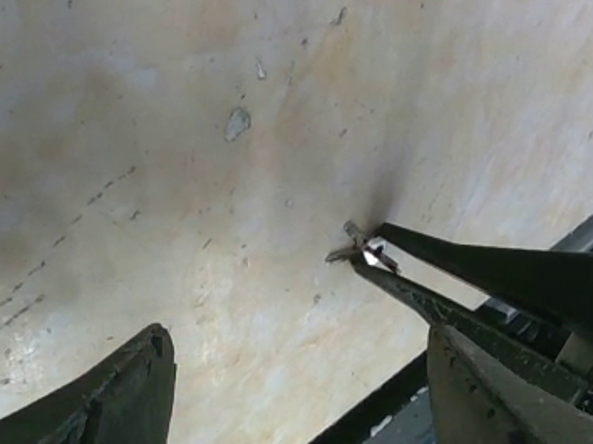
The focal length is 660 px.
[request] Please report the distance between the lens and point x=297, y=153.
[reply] 0.195 m.
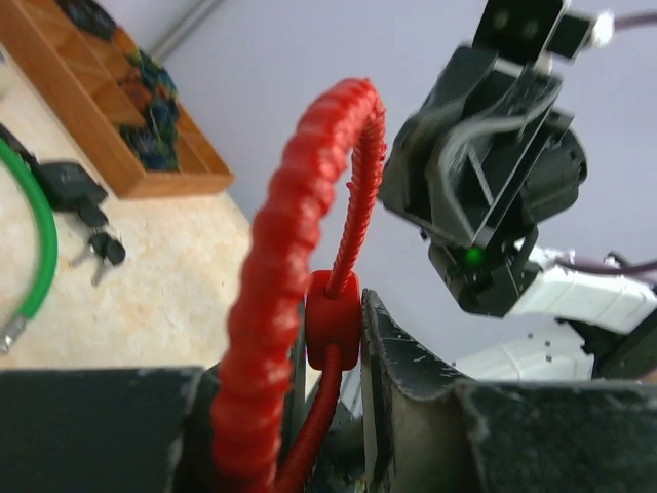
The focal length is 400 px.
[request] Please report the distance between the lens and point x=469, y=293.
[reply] 0.321 m.
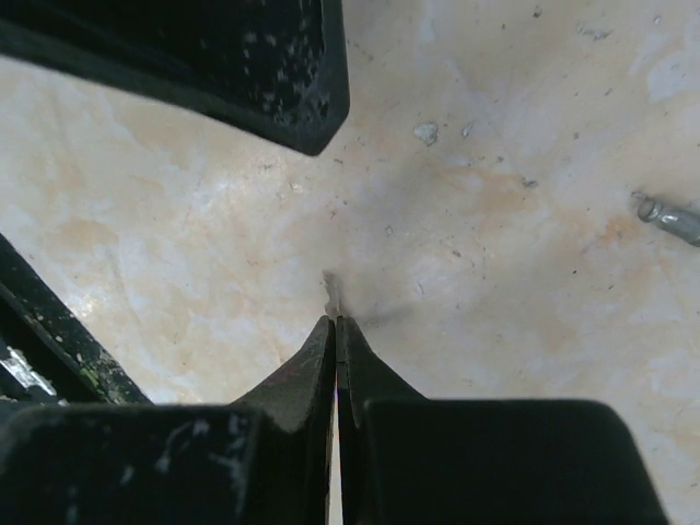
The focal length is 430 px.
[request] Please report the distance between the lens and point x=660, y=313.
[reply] 0.175 m.
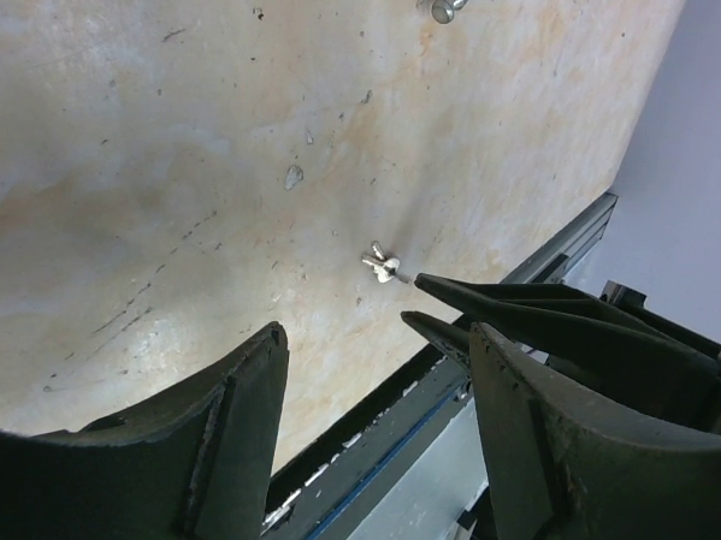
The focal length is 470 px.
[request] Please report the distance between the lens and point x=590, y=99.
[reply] 0.397 m.
